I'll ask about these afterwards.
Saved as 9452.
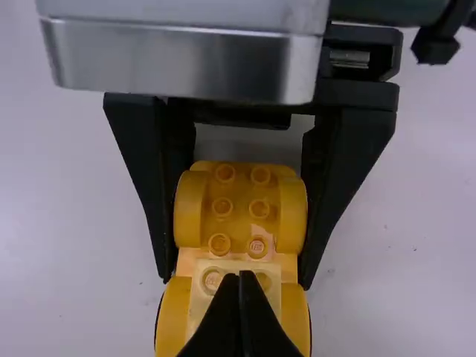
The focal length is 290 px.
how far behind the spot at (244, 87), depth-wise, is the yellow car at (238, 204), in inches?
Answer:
approximately 2.3 in
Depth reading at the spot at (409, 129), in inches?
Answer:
approximately 6.6 in
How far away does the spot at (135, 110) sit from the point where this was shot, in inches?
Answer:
approximately 3.6 in
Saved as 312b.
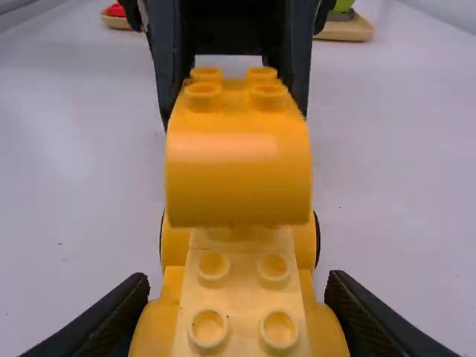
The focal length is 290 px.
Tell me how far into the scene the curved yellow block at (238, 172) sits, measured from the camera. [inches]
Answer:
approximately 2.4 in
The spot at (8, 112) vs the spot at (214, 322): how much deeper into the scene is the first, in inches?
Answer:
approximately 5.7 in
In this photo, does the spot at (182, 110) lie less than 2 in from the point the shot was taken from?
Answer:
no
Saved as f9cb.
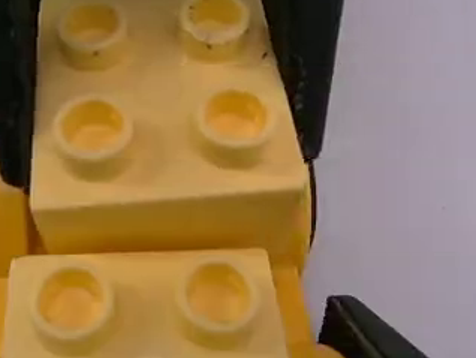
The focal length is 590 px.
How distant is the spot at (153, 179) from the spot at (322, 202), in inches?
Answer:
approximately 2.7 in
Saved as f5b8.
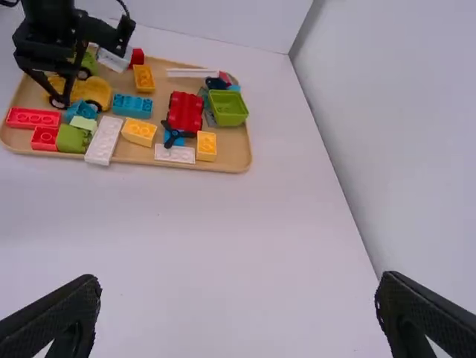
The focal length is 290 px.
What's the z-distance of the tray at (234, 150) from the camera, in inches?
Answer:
approximately 20.9 in
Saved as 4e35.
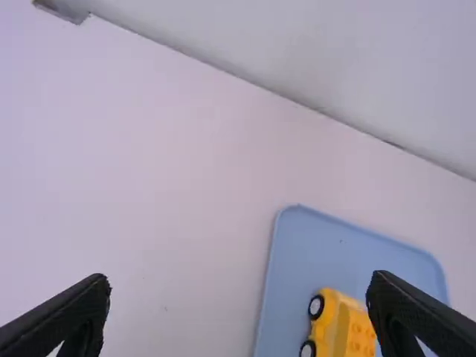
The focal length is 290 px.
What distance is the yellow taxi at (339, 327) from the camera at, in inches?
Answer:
approximately 11.3 in
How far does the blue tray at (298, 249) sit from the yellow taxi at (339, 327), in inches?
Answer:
approximately 4.0 in
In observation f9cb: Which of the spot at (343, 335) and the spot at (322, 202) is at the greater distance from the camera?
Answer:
the spot at (322, 202)
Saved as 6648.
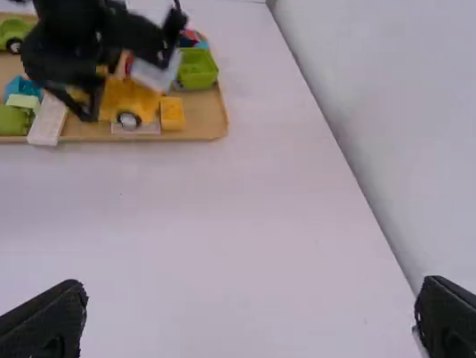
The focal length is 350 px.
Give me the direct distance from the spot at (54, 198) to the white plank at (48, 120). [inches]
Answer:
approximately 4.2 in
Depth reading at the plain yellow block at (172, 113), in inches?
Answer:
approximately 19.7 in
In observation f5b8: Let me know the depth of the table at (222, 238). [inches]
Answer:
approximately 16.9 in
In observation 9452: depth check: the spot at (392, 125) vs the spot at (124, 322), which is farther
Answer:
the spot at (124, 322)
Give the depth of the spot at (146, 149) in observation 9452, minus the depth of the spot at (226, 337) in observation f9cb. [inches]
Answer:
1.4 in
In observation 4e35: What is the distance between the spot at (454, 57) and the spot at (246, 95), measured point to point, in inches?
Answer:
approximately 11.2 in
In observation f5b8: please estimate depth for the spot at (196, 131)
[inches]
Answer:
approximately 19.6 in
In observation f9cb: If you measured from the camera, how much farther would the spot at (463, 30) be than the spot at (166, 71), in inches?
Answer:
approximately 3.7 in
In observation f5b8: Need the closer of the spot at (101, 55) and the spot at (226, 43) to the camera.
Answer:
the spot at (101, 55)
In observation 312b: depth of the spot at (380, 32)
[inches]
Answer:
approximately 16.8 in
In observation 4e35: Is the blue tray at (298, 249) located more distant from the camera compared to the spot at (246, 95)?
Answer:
no
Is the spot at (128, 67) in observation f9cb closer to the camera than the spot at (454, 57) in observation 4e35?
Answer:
yes
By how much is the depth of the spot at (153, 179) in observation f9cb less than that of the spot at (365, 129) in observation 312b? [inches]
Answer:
5.7 in
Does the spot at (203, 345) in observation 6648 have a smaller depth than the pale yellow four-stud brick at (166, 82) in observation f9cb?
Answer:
no
